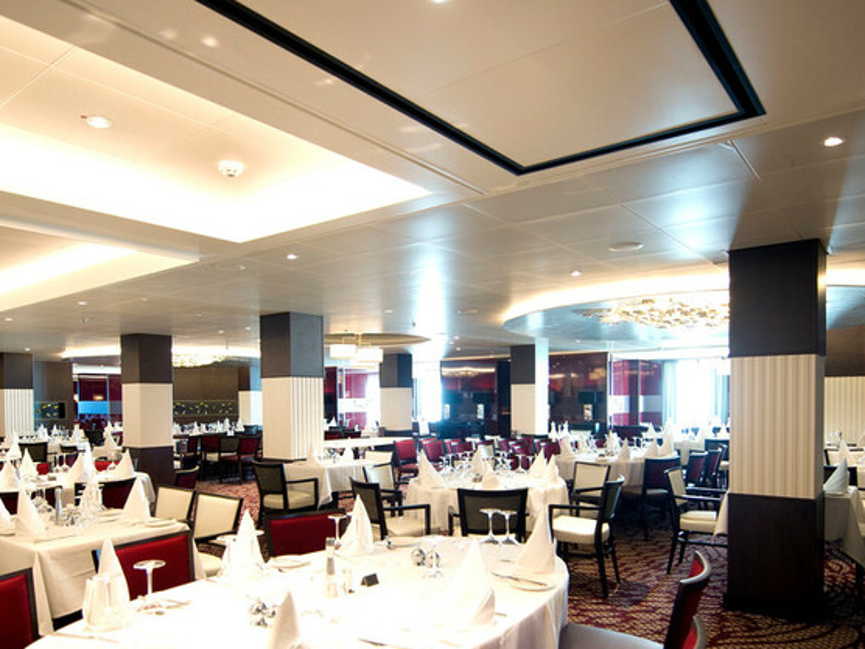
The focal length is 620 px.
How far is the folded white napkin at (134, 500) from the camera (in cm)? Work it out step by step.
Endpoints: (137, 472), (136, 522)
True size ~ 30.2 cm
Apparent size = sqrt((137 - 136)**2 + (522 - 472)**2) = 50 px
Distance from the camera = focal length * true size / apparent size = 620 * 30.2 / 50 = 374.5 cm
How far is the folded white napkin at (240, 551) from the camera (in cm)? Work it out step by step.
Endpoints: (248, 510), (240, 583)
True size ~ 29.3 cm
Apparent size = sqrt((248 - 240)**2 + (583 - 510)**2) = 73 px
Distance from the camera = focal length * true size / apparent size = 620 * 29.3 / 73 = 248.8 cm
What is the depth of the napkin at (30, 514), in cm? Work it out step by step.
Endpoints: (24, 489), (24, 537)
True size ~ 26.0 cm
Apparent size = 537 - 489 = 48 px
Distance from the camera = focal length * true size / apparent size = 620 * 26.0 / 48 = 335.8 cm
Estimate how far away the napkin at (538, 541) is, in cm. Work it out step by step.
Endpoints: (540, 516), (540, 576)
True size ~ 25.1 cm
Apparent size = 576 - 516 = 60 px
Distance from the camera = focal length * true size / apparent size = 620 * 25.1 / 60 = 259.4 cm
